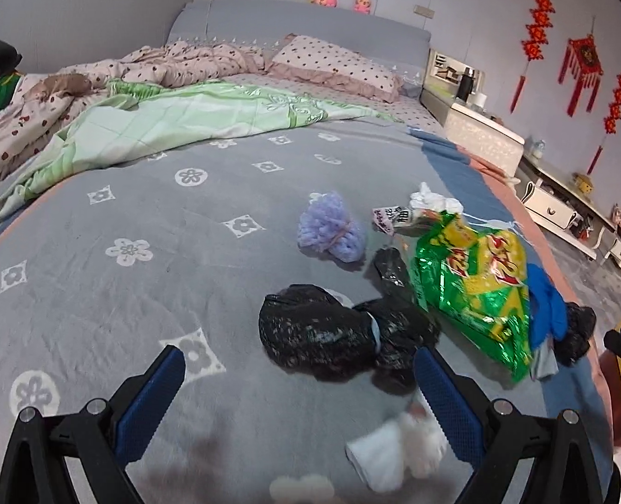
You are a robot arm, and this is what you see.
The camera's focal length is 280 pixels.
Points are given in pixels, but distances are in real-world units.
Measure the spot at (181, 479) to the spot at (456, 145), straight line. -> 838 mm
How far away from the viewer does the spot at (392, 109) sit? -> 1202 mm
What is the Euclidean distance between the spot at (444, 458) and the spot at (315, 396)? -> 101 mm
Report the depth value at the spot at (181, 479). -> 106 mm
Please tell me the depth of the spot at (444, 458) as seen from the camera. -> 135 mm
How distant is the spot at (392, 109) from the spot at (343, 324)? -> 1312 mm
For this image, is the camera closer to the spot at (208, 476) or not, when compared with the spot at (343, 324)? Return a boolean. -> True
